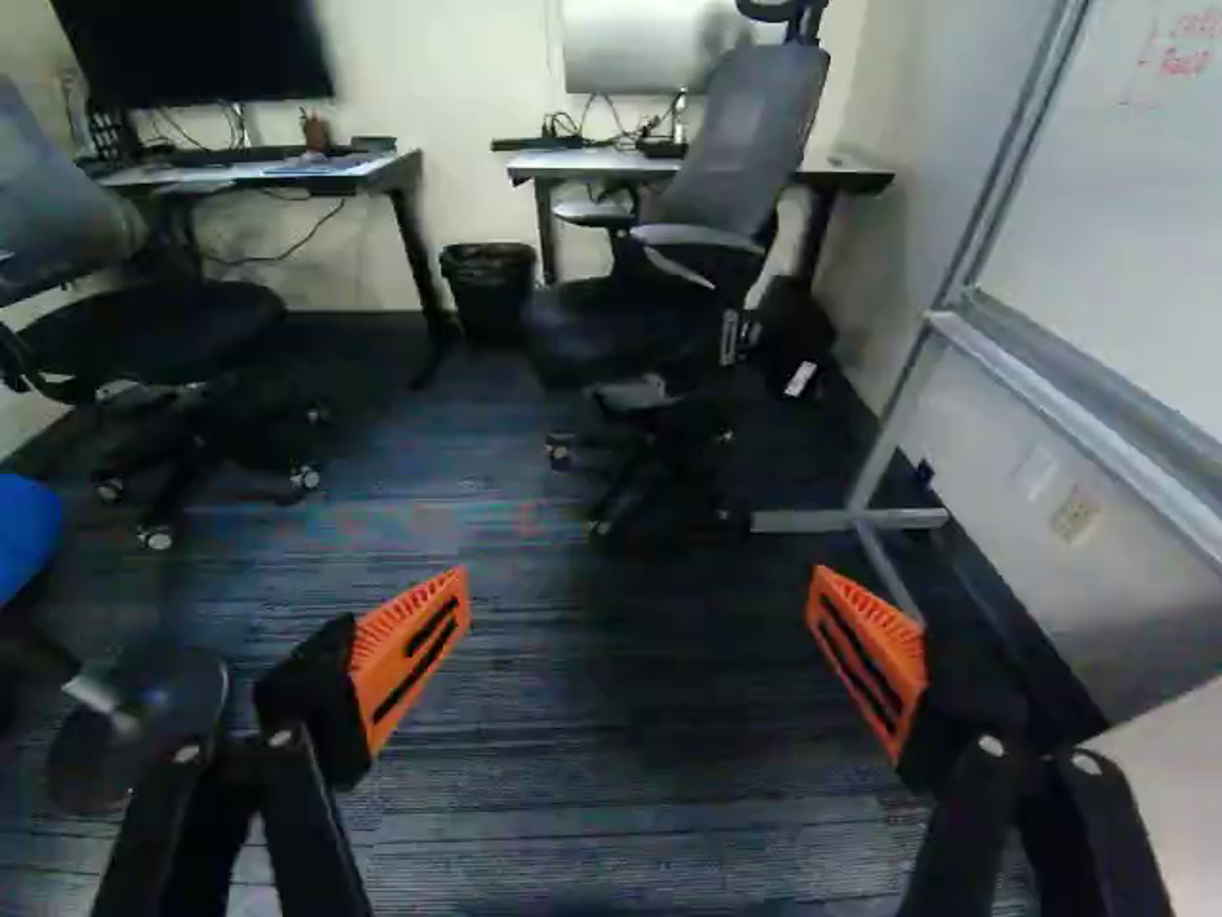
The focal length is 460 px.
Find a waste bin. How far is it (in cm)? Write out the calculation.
Pixel: (489, 293)
Endpoints: (487, 243), (487, 344)
Apparent size = 344 - 243 = 101 px
Real size: about 41.6 cm
Distance = focal length * real size / apparent size = 460 * 41.6 / 101 = 189.5 cm
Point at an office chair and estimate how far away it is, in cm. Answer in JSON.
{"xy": [734, 144], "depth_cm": 98.1}
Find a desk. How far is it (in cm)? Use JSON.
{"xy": [842, 176], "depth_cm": 142.6}
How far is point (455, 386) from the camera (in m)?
1.85
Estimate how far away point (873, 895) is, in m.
0.73
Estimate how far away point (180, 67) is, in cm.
142.2
